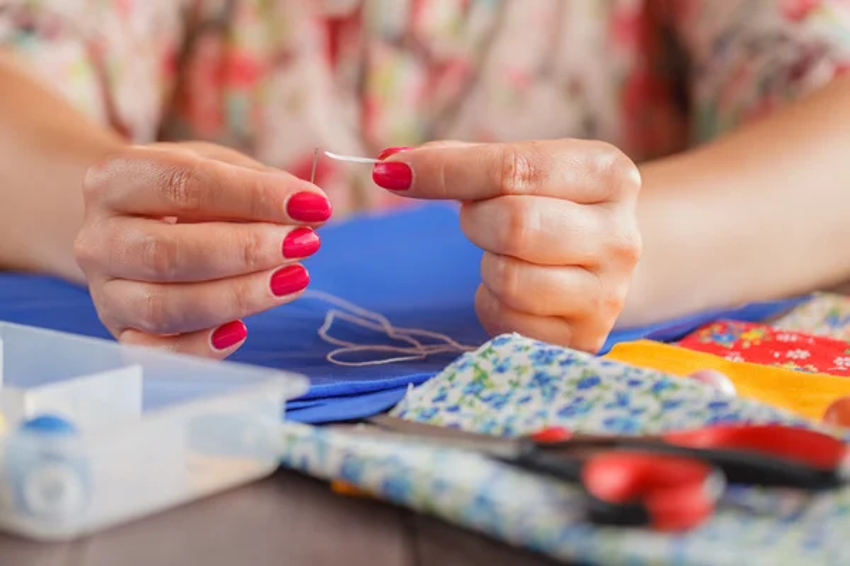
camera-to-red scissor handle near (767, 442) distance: 18.7 inches
